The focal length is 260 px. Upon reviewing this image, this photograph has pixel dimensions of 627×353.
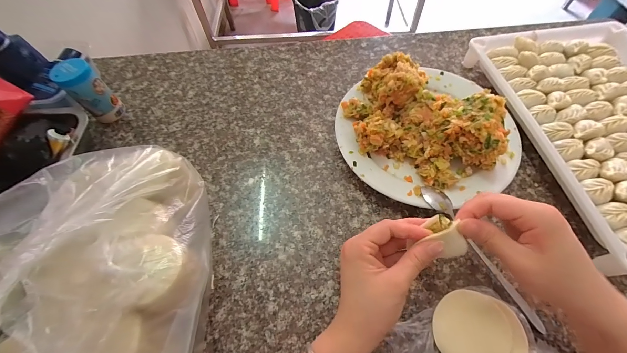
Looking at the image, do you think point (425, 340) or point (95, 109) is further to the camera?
point (95, 109)

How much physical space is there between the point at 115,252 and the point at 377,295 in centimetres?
23.9

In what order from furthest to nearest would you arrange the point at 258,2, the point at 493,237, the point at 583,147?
the point at 258,2 → the point at 583,147 → the point at 493,237

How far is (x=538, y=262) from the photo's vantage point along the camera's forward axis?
206mm

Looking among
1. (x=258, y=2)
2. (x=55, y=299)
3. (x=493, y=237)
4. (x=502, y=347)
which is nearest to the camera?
(x=55, y=299)

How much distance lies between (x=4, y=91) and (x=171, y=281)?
0.340 metres

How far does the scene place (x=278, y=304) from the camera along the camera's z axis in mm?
296

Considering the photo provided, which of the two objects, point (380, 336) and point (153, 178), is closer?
point (380, 336)

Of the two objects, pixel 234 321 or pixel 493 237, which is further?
pixel 234 321

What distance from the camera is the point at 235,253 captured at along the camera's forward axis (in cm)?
32.7

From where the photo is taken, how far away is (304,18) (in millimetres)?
1469

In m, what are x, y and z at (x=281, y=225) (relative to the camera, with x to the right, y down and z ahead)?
(-0.041, 0.064, 0.342)

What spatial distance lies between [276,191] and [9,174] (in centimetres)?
32.8

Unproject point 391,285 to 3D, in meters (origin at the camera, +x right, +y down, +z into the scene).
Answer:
(0.067, 0.093, 0.225)

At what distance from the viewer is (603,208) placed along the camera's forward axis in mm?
293

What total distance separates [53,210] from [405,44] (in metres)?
0.572

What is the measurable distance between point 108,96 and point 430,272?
1.730ft

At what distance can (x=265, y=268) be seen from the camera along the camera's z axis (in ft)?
1.038

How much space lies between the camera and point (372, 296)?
0.219 m

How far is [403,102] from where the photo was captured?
0.362 metres

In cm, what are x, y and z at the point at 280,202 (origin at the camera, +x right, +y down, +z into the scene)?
(-4.5, 3.5, 35.7)

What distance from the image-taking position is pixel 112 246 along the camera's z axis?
0.251 metres

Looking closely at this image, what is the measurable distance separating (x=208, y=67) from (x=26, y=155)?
294 mm
